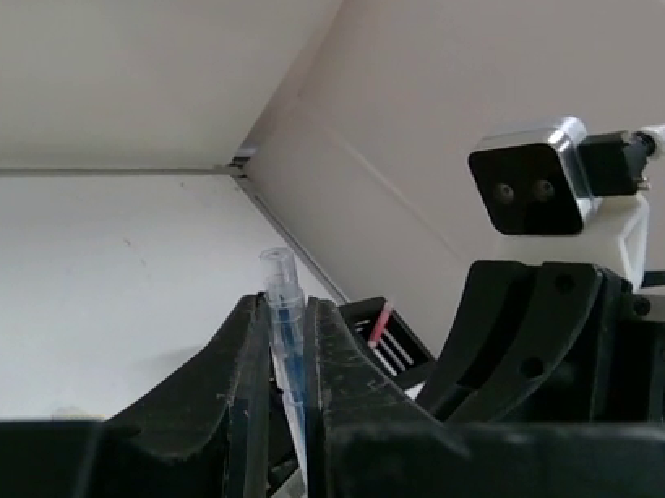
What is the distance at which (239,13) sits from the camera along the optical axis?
779 mm

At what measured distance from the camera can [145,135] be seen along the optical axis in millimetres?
831

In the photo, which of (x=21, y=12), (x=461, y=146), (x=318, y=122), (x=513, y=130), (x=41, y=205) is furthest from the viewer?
(x=318, y=122)

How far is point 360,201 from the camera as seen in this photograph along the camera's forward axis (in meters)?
0.964

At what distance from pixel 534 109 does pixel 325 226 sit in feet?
1.189

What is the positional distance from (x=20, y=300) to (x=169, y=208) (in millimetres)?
278

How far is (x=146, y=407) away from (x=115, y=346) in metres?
0.566

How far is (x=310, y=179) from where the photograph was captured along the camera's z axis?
3.324 ft

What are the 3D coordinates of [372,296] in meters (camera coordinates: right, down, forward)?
(0.059, 0.070, 0.953)

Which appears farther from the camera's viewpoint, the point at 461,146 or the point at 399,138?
the point at 399,138

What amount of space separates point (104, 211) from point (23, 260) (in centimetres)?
14.5

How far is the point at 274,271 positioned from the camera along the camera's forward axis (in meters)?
0.140

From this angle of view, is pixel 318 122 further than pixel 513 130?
Yes

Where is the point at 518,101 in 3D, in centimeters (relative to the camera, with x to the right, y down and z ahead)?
(23.3, -18.5, 79.8)

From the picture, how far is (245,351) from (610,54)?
0.745 meters

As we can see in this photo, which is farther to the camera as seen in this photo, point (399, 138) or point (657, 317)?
point (399, 138)

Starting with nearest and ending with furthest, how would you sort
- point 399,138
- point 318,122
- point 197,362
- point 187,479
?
point 187,479 → point 197,362 → point 399,138 → point 318,122

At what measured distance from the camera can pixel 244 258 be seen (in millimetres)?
846

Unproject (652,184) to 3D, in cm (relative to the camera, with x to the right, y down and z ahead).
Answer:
(36.5, -7.4, 72.6)

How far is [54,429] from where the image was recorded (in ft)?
0.111

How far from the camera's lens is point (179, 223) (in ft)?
2.694

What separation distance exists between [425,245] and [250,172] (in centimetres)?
34.6

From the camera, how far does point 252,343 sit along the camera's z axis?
0.365 feet
